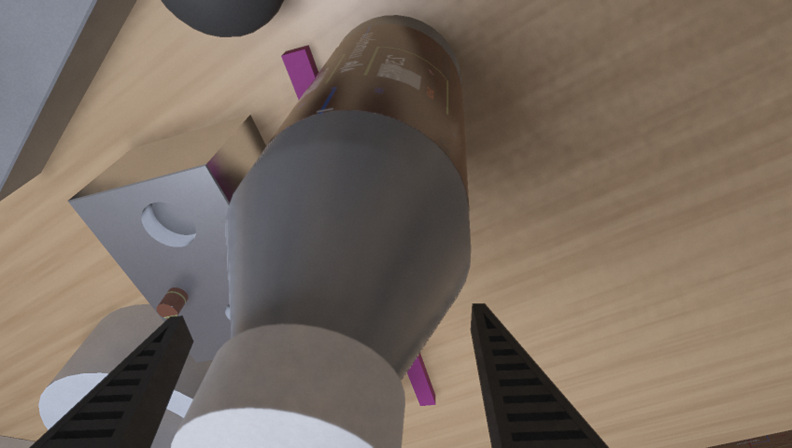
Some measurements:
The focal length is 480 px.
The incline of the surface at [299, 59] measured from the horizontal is 0°.
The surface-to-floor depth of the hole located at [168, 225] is 0.8 cm.
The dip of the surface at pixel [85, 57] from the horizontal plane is 90°.
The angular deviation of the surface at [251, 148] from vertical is 0°.
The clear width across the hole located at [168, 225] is 2.1 cm.
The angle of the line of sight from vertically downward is 35°.
